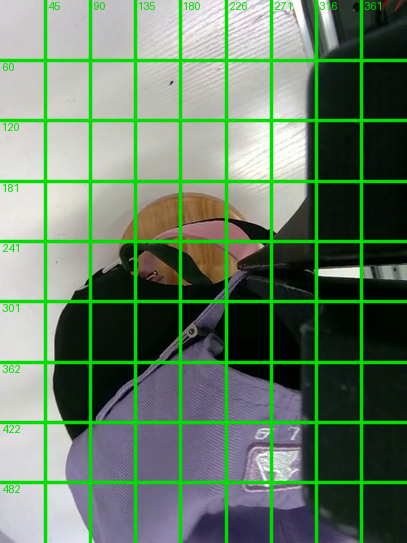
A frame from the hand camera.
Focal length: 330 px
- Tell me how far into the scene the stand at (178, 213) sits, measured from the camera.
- 0.341 metres
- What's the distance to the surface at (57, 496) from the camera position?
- 0.545 metres
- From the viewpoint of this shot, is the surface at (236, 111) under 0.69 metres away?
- yes
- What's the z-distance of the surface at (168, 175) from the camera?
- 0.338 metres
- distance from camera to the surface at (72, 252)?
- 0.370 metres
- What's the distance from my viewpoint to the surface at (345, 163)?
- 0.031 metres
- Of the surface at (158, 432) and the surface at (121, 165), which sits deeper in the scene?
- the surface at (121, 165)
